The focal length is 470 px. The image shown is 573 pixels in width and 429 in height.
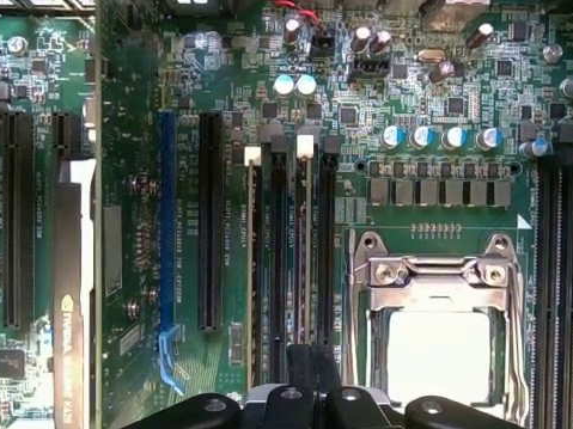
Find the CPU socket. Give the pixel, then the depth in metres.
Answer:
(437,336), 0.196 metres

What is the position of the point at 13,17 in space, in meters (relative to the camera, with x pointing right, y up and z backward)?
(-0.117, 0.085, -0.197)

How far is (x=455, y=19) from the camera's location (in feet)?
0.621

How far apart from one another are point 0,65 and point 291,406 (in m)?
0.188

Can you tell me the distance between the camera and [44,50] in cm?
19.8

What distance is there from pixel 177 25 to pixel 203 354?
0.463ft

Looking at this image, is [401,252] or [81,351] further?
[401,252]

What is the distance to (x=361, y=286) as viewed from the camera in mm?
199

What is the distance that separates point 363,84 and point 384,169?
0.122 feet

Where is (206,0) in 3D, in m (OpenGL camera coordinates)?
(-0.032, 0.084, -0.184)

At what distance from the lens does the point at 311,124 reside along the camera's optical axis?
200 mm

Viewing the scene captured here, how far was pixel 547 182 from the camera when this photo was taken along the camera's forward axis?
0.200 m

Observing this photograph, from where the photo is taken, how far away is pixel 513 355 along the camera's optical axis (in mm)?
202

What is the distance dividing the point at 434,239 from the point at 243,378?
0.332 ft

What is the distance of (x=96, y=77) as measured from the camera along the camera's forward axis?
0.127 metres

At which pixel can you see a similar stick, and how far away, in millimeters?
[254, 247], 190 millimeters

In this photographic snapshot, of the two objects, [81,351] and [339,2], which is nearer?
[81,351]

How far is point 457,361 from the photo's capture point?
196 millimetres
